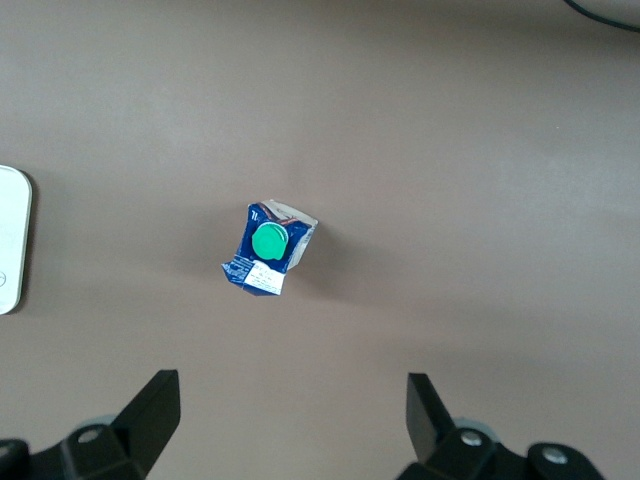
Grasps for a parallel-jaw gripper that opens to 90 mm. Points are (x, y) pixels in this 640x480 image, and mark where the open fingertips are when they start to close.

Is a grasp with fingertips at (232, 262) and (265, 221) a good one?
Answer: No

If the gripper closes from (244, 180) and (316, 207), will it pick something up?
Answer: No

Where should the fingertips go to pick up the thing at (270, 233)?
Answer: [[232, 237], [301, 268]]

